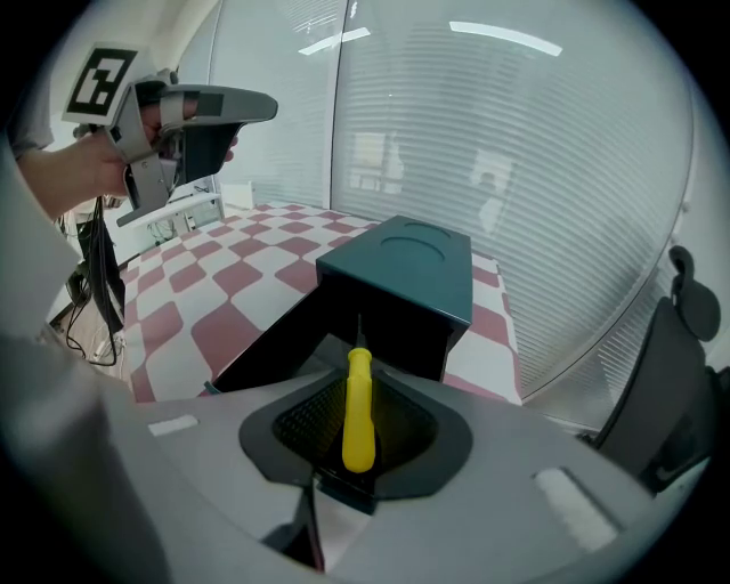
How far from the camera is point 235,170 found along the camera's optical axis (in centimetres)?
70.1

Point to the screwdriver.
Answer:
(356, 416)

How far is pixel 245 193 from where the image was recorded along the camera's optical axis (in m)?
0.570

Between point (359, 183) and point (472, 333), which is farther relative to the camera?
point (359, 183)

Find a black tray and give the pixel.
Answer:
[280,347]

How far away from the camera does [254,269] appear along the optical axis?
253 millimetres

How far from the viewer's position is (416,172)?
1.274 feet

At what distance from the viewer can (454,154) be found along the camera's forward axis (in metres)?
0.320

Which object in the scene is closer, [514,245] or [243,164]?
[514,245]

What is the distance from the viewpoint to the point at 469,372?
153 mm

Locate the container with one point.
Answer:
(404, 268)

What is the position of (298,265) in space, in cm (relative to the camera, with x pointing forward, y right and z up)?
(27.4, -11.0, 4.0)

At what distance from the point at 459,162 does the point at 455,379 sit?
0.449m

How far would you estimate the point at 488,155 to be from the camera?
0.283m

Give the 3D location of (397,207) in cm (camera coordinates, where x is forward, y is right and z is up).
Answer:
(46.6, 9.4, 23.7)

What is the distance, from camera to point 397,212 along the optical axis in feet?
1.556

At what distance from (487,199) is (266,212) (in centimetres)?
64.2

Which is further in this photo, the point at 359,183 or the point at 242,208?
the point at 242,208

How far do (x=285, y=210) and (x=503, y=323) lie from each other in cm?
64.5

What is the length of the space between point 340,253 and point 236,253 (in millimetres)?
243
